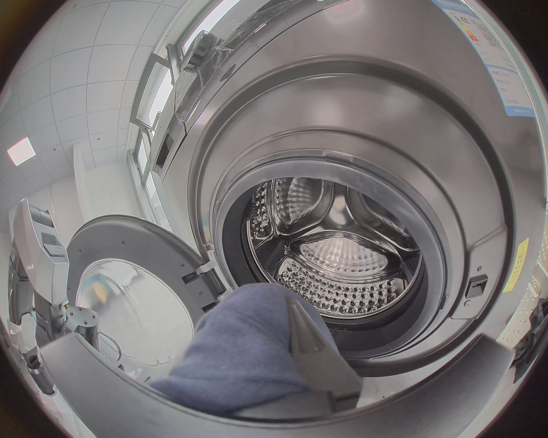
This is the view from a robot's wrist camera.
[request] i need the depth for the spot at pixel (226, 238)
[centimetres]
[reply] roughly 23.5 centimetres
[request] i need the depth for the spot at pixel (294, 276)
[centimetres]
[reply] roughly 47.9 centimetres
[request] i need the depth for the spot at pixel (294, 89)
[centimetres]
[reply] roughly 9.2 centimetres
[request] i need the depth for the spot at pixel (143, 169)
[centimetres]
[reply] roughly 249.9 centimetres
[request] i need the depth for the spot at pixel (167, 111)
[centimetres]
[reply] roughly 18.5 centimetres
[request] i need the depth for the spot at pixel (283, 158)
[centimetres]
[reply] roughly 12.1 centimetres
